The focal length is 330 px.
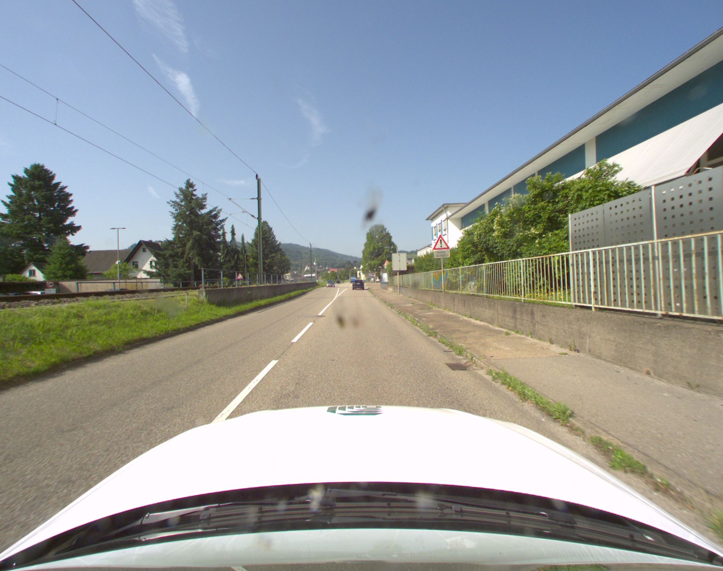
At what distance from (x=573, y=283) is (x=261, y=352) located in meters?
6.68

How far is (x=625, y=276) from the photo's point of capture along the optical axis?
5556mm

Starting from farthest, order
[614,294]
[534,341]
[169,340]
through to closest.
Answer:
[169,340] → [534,341] → [614,294]

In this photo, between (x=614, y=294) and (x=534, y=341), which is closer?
(x=614, y=294)

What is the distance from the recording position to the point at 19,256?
5590 centimetres

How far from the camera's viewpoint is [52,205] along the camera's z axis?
61.5m

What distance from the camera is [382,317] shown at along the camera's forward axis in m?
14.0

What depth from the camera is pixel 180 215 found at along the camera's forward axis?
165 feet

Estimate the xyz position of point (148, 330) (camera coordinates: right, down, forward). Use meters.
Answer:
(-5.83, 1.22, 8.90)

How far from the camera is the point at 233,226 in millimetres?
78593

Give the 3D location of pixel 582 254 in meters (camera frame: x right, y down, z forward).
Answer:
(4.26, -0.60, 6.61)

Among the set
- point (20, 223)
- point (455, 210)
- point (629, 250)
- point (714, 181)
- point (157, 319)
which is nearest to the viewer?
point (714, 181)

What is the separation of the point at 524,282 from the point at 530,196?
3739mm

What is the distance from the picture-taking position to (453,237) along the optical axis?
32.2 m

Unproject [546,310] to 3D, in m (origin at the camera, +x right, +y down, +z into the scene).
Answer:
(3.96, 0.52, 7.31)

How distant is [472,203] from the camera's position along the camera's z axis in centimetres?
2605

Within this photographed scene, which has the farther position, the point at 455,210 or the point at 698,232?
the point at 455,210

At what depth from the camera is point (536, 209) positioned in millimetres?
10514

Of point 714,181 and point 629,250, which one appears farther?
point 629,250

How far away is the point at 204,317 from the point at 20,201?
7495 centimetres

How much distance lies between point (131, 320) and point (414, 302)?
596 inches

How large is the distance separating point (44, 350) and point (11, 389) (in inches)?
53.9

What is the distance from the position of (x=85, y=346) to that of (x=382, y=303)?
1761 centimetres
